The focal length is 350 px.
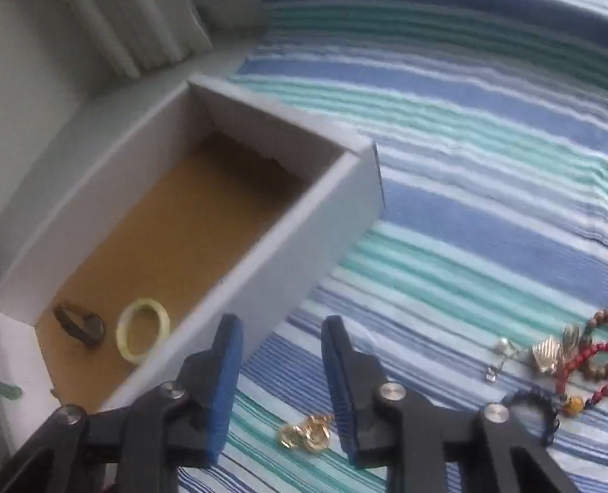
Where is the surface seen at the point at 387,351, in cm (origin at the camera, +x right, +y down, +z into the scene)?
(7.4, 9.3, 29.6)

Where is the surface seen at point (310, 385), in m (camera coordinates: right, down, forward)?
(0.007, 0.125, 0.298)

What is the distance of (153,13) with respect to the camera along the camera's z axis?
0.58 meters

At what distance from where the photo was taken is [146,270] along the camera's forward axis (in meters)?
0.41

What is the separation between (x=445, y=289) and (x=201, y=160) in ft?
1.22

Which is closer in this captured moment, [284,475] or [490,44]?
[284,475]

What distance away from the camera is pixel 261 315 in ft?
0.98

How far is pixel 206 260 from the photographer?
1.292 ft

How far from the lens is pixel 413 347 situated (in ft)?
0.95

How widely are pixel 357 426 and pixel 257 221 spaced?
34.1cm

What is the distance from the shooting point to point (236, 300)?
260mm

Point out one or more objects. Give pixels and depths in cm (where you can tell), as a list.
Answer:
- box [284,259]: 27.6 cm
- red bead bracelet [596,367]
- striped cloth [455,179]: 35.5 cm
- dark bracelet [535,404]

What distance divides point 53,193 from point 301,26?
631 millimetres

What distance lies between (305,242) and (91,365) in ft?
1.06

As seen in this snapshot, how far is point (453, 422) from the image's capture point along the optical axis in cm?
7.1

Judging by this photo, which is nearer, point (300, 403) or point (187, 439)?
point (187, 439)

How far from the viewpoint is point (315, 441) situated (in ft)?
0.89

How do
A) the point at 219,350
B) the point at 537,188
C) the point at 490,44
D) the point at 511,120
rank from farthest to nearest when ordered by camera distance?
the point at 490,44
the point at 511,120
the point at 537,188
the point at 219,350
